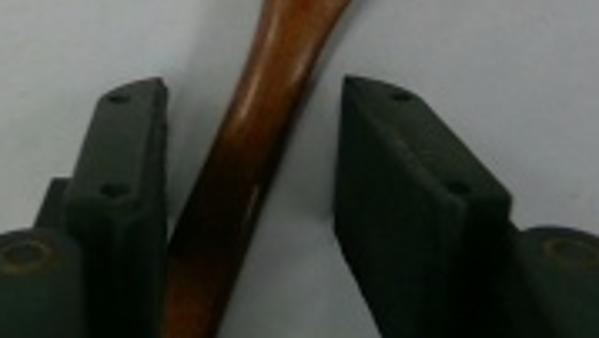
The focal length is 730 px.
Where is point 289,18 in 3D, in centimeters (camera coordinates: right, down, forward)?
(-0.2, -2.2, 10.5)

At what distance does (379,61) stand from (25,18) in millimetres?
53

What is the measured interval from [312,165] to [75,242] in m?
0.051

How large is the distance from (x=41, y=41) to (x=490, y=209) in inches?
2.61

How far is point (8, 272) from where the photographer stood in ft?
0.205

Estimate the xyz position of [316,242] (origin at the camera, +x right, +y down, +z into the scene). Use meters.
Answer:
(0.002, 0.011, 0.114)

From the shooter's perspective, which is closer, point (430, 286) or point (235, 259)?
point (430, 286)

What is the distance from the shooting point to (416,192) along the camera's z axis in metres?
0.077

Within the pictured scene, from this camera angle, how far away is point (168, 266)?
0.109 m

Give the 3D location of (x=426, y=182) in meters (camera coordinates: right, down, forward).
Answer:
(0.012, 0.001, 0.076)

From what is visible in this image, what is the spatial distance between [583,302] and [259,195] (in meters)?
0.053

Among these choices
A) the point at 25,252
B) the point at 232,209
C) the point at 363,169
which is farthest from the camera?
the point at 232,209

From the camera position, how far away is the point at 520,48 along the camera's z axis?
114 millimetres

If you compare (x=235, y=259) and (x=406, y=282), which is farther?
(x=235, y=259)

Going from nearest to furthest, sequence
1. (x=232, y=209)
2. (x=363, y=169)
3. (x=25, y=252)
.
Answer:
(x=25, y=252) < (x=363, y=169) < (x=232, y=209)

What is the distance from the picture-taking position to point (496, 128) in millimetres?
115

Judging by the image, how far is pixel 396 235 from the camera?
8.2cm

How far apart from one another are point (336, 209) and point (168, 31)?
1.44 inches

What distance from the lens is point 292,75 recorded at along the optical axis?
10.7cm

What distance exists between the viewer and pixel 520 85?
115 millimetres

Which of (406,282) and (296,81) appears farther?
(296,81)

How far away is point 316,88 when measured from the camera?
0.362ft
